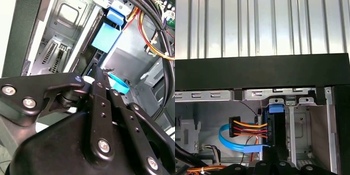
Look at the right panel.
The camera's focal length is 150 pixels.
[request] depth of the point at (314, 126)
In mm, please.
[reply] 288
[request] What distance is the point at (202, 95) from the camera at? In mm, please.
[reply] 171
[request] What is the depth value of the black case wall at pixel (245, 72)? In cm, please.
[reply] 16.8
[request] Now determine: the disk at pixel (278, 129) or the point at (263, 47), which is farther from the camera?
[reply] point at (263, 47)
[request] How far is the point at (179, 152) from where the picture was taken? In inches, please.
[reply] 8.5
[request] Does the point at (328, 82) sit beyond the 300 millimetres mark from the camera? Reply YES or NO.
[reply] NO
